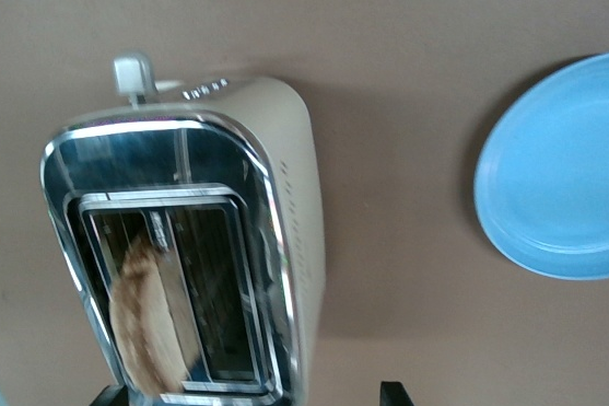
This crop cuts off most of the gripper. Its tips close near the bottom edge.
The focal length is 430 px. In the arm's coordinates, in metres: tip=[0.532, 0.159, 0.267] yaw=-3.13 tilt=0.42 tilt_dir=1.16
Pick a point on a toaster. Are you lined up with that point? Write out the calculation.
Toaster: at (183, 192)
Where the gripper would land: (308, 222)
Gap right in the picture ≈ -0.065 m
Gap up in the picture ≈ 0.042 m
Picture right, in the arm's axes = (cos(yaw), sin(yaw)) = (cos(-3.13), sin(-3.13)) = (-1.000, -0.012)
Picture up, in the arm's axes = (-sin(yaw), cos(yaw)) = (0.012, -1.000)
Move = gap right × picture right + gap up × picture up = -0.065 × (-1.000, -0.012) + 0.042 × (0.012, -1.000) = (0.066, -0.041) m
Target = tip + move = (0.532, 0.159) + (0.066, -0.041) = (0.598, 0.118) m
Length of the move = √(0.066² + (-0.041)²) = 0.078 m
Lined up (within 0.02 m)? 0.078 ≥ 0.02, so no
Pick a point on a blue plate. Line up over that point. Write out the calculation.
Blue plate: at (554, 164)
Where the gripper would land: (308, 222)
Gap right in the picture ≈ 0.202 m
Gap up in the picture ≈ 0.014 m
Picture right, in the arm's axes = (cos(yaw), sin(yaw)) = (cos(-3.13), sin(-3.13)) = (-1.000, -0.012)
Picture up, in the arm's axes = (-sin(yaw), cos(yaw)) = (0.012, -1.000)
Move = gap right × picture right + gap up × picture up = 0.202 × (-1.000, -0.012) + 0.014 × (0.012, -1.000) = (-0.202, -0.016) m
Target = tip + move = (0.532, 0.159) + (-0.202, -0.016) = (0.330, 0.143) m
Length of the move = √((-0.202)² + (-0.016)²) = 0.203 m
Lined up to begin with (within 0.02 m)? 0.203 ≥ 0.02, so no
